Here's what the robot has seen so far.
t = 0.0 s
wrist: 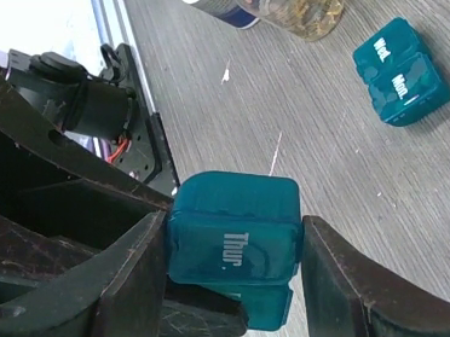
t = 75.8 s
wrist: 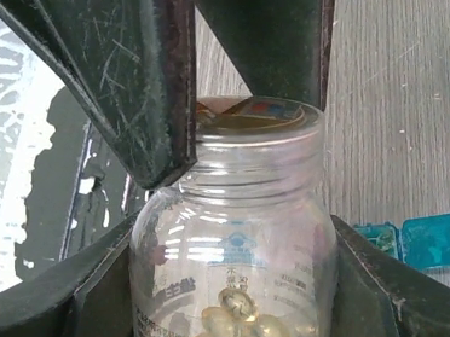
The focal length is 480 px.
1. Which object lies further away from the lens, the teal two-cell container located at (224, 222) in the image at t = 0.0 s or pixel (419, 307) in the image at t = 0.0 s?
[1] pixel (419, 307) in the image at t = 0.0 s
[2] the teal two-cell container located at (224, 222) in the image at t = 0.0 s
2
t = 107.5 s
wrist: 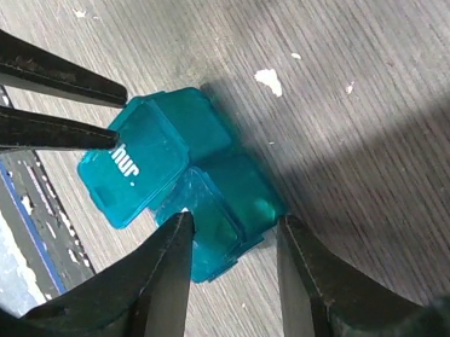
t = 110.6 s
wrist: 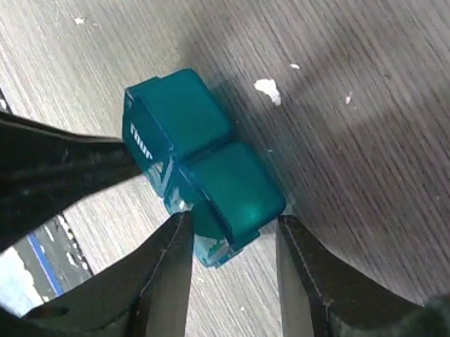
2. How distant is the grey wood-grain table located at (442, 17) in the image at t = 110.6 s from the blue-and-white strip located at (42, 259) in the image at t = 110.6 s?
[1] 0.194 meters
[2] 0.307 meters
2
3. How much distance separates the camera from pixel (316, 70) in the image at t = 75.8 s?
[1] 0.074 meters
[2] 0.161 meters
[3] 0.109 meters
3
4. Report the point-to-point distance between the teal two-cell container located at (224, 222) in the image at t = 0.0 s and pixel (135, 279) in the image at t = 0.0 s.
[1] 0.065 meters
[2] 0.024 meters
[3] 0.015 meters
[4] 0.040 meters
4
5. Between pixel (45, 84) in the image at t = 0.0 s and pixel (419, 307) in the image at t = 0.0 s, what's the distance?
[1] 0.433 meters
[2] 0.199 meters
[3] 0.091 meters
1
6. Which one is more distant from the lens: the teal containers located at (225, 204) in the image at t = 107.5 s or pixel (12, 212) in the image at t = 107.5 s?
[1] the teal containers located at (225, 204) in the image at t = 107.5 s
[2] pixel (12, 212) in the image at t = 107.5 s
2
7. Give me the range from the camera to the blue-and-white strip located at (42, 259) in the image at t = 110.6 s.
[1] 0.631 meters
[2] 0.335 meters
2
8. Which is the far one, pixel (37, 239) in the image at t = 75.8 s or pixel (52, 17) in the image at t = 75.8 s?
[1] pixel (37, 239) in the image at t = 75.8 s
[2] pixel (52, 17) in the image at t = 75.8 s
1
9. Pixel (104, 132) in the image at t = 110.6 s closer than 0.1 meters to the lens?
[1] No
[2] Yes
1
